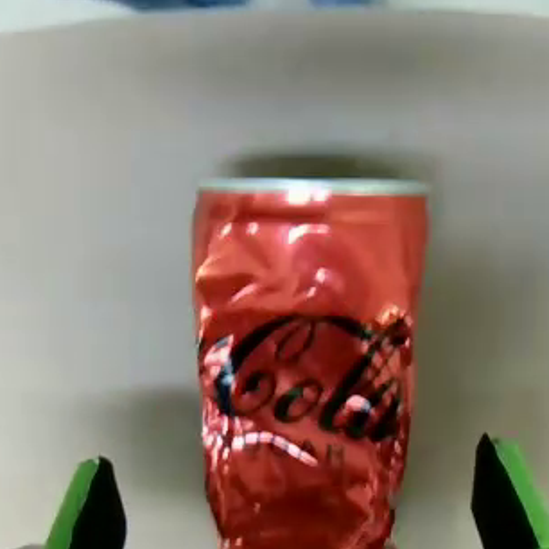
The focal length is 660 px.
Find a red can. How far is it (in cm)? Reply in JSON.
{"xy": [307, 264], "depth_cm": 11.8}
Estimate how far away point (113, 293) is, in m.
0.17
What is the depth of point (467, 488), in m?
0.17
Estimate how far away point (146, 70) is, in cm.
16.0
